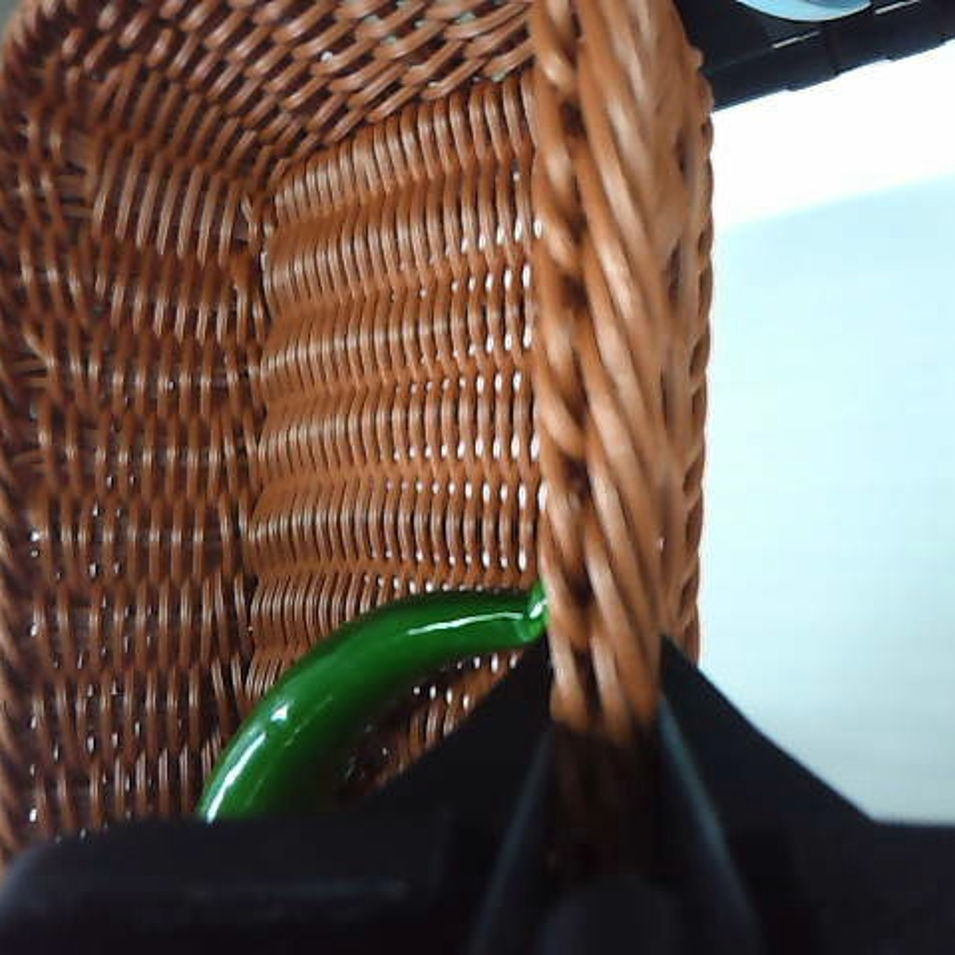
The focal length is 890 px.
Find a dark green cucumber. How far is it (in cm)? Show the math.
Position in the image: (357, 695)
Edges: (197, 806), (494, 593)
Size in the image = sqrt((494 - 197)^2 + (806 - 593)^2) = 365 px
Actual size ≈ 7.2 cm
Depth = focal length * actual size / size in the image = 890 * 7.2 / 365 = 17.6 cm
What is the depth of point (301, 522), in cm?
23.2
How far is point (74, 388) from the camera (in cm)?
22.4
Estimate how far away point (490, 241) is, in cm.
20.4
